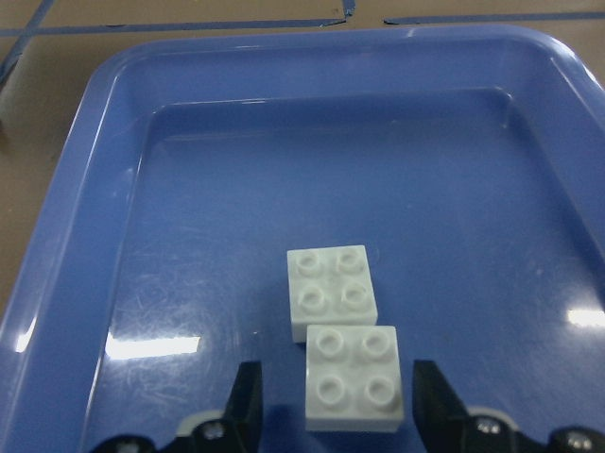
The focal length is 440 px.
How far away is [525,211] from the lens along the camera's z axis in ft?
0.696

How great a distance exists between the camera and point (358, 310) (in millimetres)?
162

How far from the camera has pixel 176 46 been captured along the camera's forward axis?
0.823ft

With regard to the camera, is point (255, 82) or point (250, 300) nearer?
point (250, 300)

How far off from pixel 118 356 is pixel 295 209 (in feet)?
0.331

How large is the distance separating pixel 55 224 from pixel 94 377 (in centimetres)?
6.3

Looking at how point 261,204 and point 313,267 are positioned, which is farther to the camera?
point 261,204

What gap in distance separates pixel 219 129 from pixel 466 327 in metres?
0.168

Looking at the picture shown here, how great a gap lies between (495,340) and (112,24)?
33.6cm

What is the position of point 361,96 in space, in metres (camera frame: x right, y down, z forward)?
(0.033, -0.078, 0.268)

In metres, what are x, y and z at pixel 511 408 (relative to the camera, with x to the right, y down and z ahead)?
(0.074, 0.067, 0.158)

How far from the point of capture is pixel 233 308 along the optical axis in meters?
0.184

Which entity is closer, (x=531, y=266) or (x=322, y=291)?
(x=322, y=291)

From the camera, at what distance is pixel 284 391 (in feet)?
0.537

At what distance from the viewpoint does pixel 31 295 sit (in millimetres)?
156

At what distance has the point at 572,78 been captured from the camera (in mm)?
227

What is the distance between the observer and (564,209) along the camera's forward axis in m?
0.212
